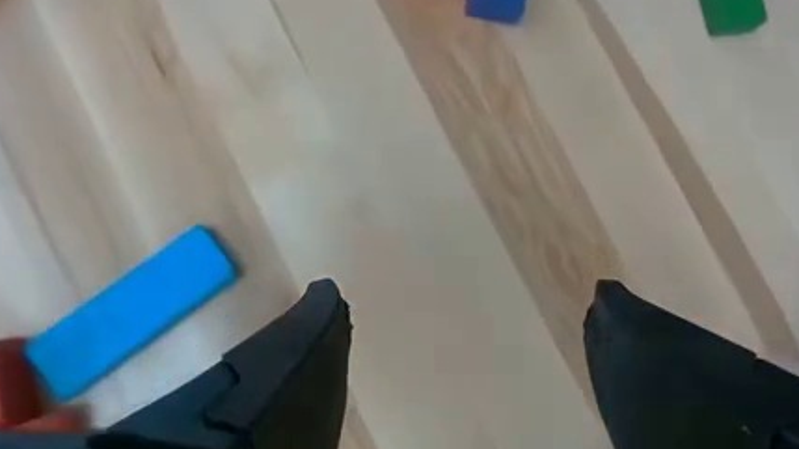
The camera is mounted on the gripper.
[request] From fingertips to the blue block at pixel (x=103, y=332), what's the distance (centimeters)?
[reply] 16.3 cm.
